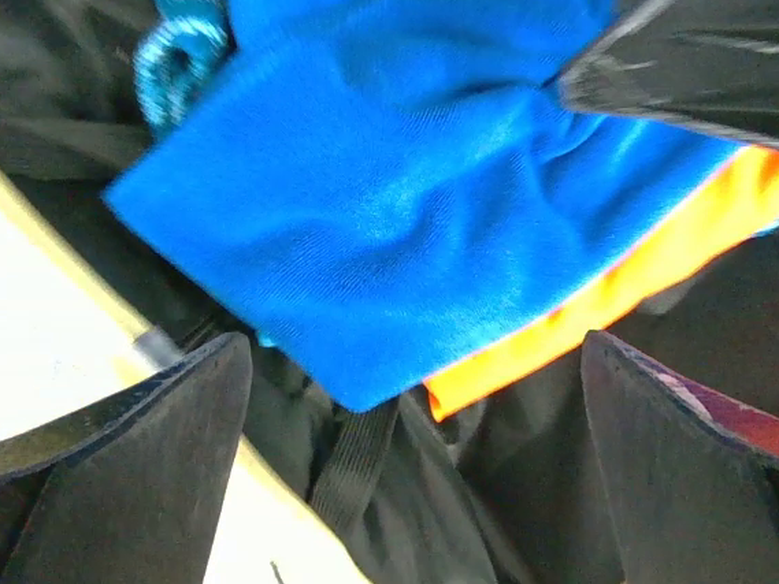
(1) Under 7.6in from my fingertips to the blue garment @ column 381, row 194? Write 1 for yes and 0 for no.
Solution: 1
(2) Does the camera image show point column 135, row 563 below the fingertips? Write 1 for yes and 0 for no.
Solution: 1
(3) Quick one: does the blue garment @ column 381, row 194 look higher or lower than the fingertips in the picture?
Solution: higher
